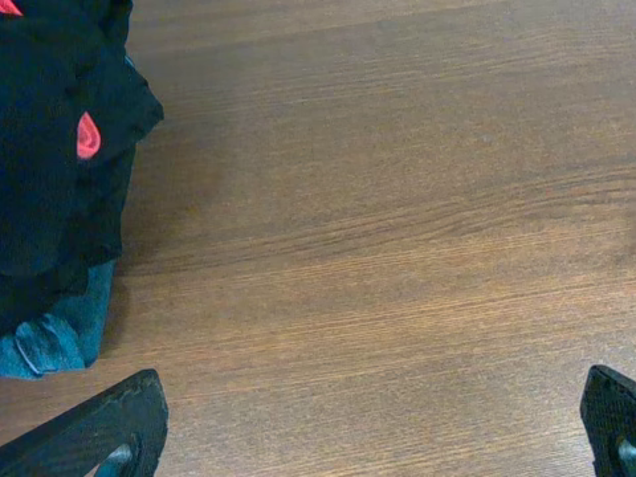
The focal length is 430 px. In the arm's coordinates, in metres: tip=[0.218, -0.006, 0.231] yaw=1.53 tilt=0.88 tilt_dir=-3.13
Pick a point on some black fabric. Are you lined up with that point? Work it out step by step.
Black fabric: pixel (41, 68)
Where the gripper would land, going straight down: (394, 419)
Error right in the picture ≈ -0.229 m
Error up in the picture ≈ 0.207 m
Picture right, in the arm's axes = (cos(yaw), sin(yaw)) = (cos(1.53), sin(1.53)) = (0.041, 0.999)
Picture up, in the arm's axes = (-sin(yaw), cos(yaw)) = (-0.999, 0.041)
Move = error right × picture right + error up × picture up = -0.229 × (0.041, 0.999) + 0.207 × (-0.999, 0.041) = (-0.216, -0.220) m
Goal = tip + move = (0.218, -0.006) + (-0.216, -0.220) = (0.002, -0.226) m
Length of the move = √((-0.216)² + (-0.220)²) = 0.308 m
Lined up (within 0.02 m)? 0.308 ≥ 0.02, so no
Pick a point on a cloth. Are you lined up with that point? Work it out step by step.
Cloth: pixel (51, 346)
Where the gripper would land, going straight down: (394, 419)
Error right in the picture ≈ -0.245 m
Error up in the picture ≈ 0.044 m
Picture right, in the arm's axes = (cos(yaw), sin(yaw)) = (cos(1.53), sin(1.53)) = (0.041, 0.999)
Picture up, in the arm's axes = (-sin(yaw), cos(yaw)) = (-0.999, 0.041)
Move = error right × picture right + error up × picture up = -0.245 × (0.041, 0.999) + 0.044 × (-0.999, 0.041) = (-0.054, -0.243) m
Goal = tip + move = (0.218, -0.006) + (-0.054, -0.243) = (0.164, -0.249) m
Length of the move = √((-0.054)² + (-0.243)²) = 0.249 m
Lined up (within 0.02 m)? 0.249 ≥ 0.02, so no
